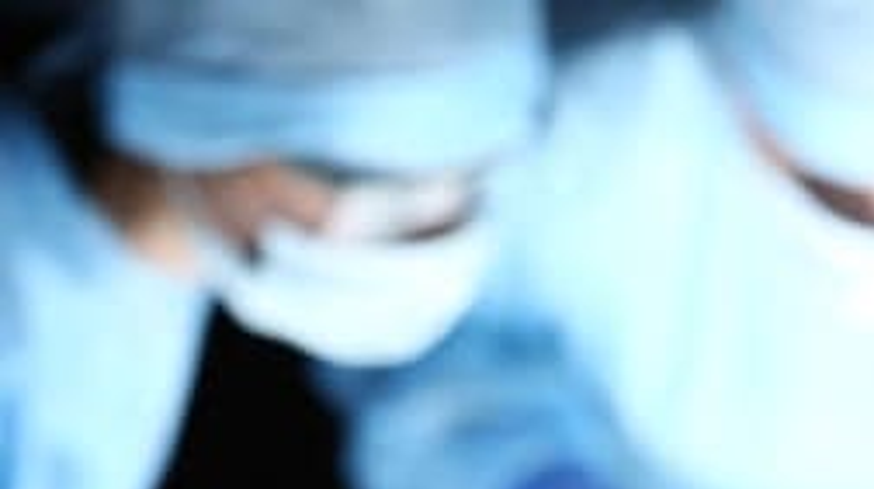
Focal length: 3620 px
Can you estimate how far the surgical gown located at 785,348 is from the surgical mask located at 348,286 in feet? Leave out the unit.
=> 0.8
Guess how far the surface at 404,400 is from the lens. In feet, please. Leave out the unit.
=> 6.3
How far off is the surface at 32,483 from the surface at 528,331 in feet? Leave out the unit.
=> 0.9
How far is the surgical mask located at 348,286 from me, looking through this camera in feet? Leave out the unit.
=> 6.3
